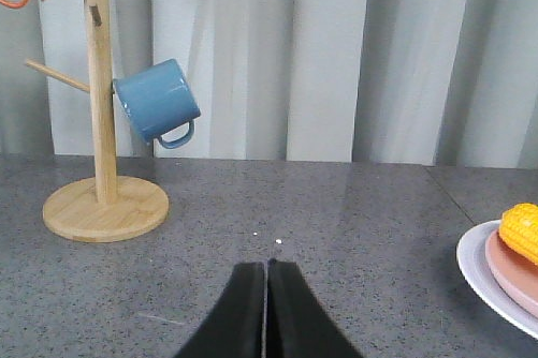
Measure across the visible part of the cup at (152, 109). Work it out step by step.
Physical size ≈ 6.5 cm
Endpoints: (130, 120), (190, 93)
Size in the image = √((190 − 130)² + (120 − 93)²) = 66 px
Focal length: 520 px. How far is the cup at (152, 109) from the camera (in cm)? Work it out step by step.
Depth = focal length × physical size ÷ size in the image = 520 × 6.5 ÷ 66 = 51.2 cm
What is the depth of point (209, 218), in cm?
59.2
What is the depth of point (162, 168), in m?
0.699
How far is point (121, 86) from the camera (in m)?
0.519
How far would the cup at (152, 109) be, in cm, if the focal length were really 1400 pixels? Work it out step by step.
Depth = focal length × physical size ÷ size in the image = 1400 × 6.5 ÷ 66 = 137.9 cm
